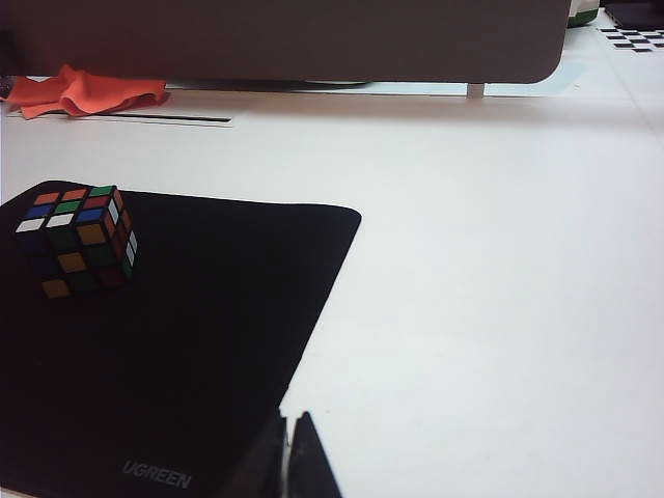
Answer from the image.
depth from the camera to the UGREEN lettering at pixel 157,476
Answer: The depth is 22.6 cm.
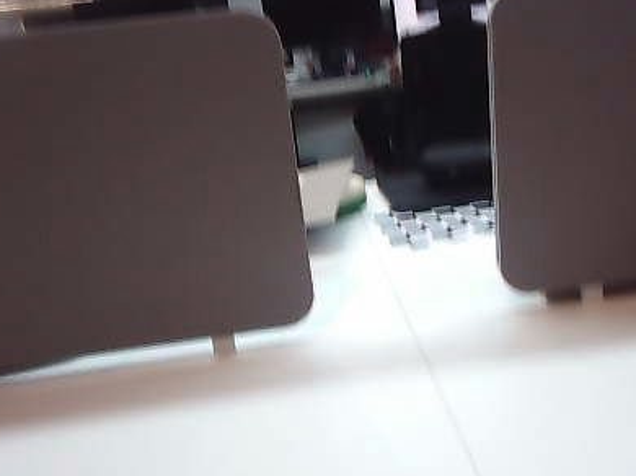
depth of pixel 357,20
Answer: The depth is 384.7 cm.
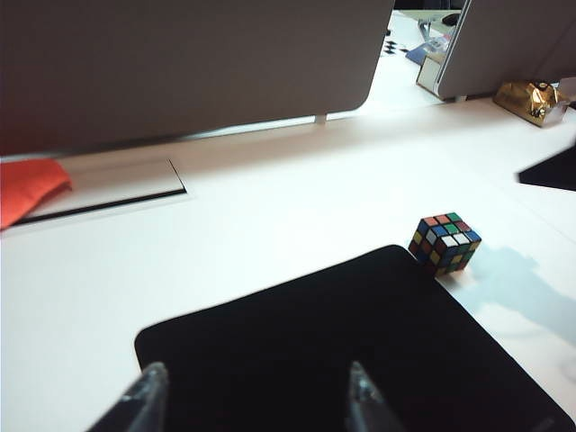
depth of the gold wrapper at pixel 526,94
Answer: The depth is 97.5 cm.
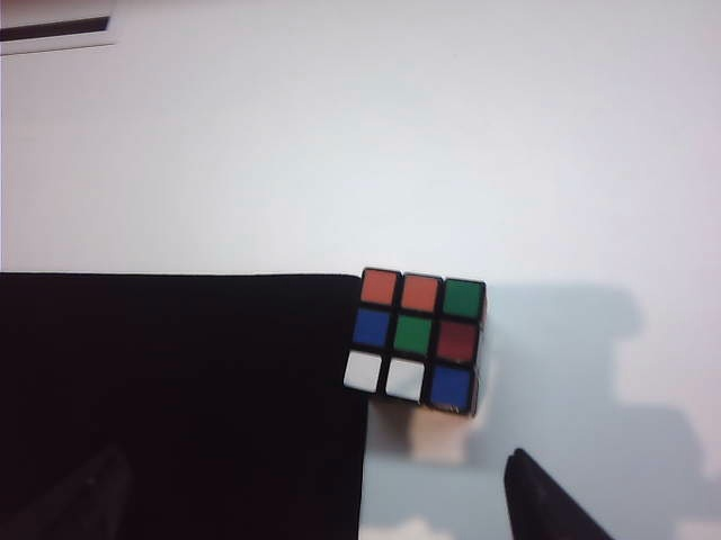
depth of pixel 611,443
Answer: The depth is 24.9 cm.
